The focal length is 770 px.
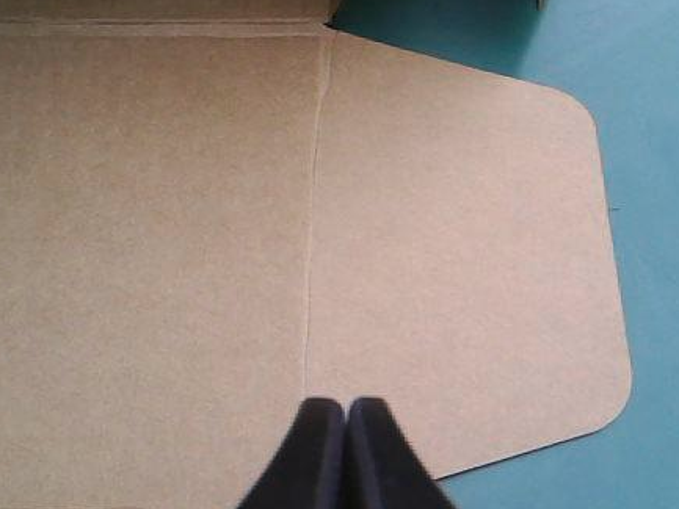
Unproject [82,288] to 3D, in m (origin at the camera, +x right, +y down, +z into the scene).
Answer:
(-0.083, 0.011, 0.250)

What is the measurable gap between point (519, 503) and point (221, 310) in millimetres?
105

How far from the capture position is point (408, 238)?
0.256 meters

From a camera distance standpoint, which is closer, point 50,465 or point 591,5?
point 50,465

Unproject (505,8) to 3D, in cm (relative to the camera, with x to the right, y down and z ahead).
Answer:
(6.4, -9.5, 29.9)

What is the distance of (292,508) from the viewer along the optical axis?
86 millimetres

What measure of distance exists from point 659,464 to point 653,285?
0.056 m

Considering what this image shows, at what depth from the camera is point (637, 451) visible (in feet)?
0.732

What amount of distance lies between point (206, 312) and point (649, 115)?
169 millimetres

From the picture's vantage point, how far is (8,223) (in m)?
0.262

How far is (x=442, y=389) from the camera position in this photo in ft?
0.765

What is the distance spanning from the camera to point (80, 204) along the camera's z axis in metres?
0.264

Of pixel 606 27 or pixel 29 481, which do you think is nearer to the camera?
pixel 29 481

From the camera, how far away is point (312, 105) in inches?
11.03

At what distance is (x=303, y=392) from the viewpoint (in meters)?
0.234

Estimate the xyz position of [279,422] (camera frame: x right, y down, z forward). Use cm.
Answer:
(-1.8, 5.0, 23.0)

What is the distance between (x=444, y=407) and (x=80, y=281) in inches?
4.83

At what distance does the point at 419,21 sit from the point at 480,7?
2.5 centimetres

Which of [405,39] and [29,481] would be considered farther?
[405,39]

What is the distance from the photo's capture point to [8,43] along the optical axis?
0.971 ft
